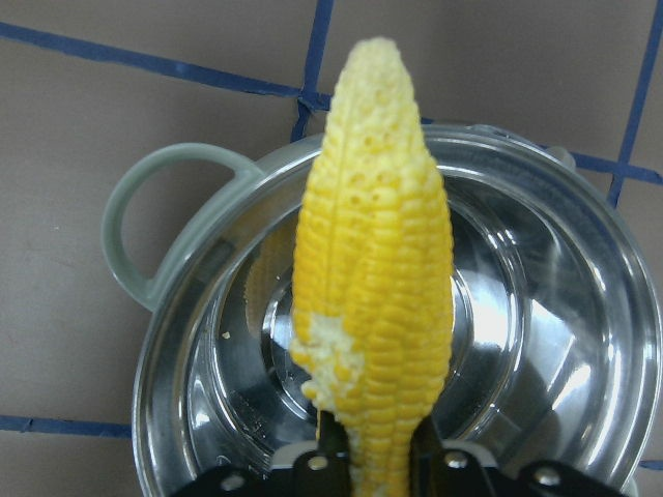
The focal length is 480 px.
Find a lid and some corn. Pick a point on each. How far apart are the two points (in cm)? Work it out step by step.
Lid: at (553, 380), depth ~ 27.4 cm
Corn: at (374, 304), depth ~ 12.2 cm
Offset across the image ~ 13.0 cm
Depth offset = 27.4 - 12.2 = 15.2 cm
Straight-line distance = sqrt(offset across the image**2 + depth offset**2) = sqrt(13.0**2 + 15.2**2) = 20.0 cm
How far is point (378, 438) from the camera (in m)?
0.127
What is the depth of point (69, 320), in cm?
30.6
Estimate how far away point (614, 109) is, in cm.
34.9
